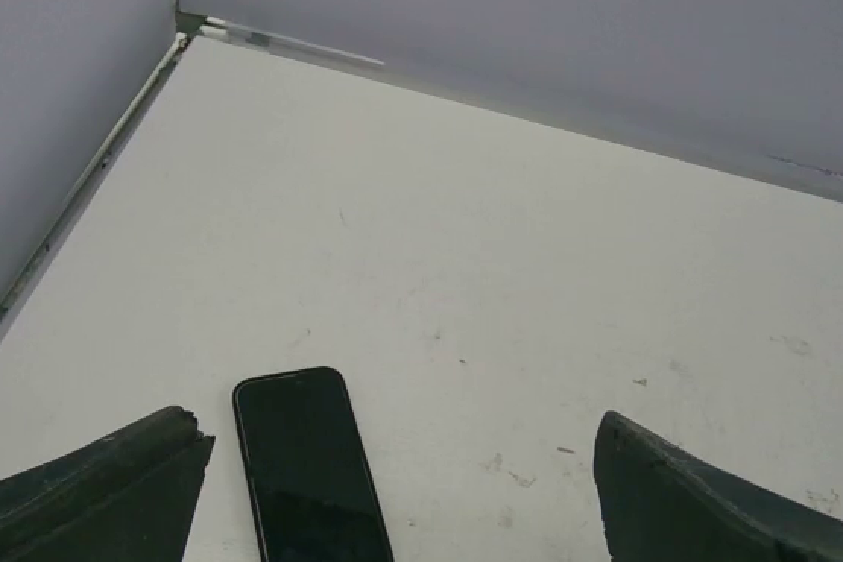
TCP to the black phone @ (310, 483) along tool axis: 111 millimetres
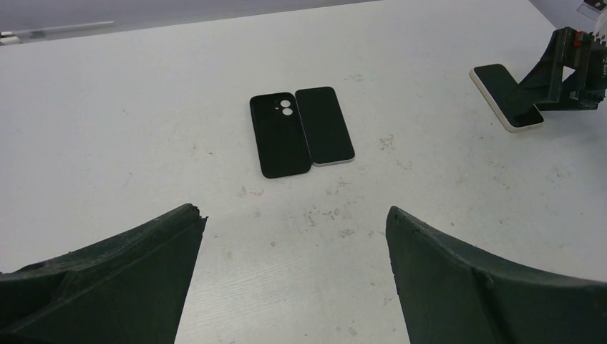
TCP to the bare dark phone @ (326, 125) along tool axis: 298 millimetres
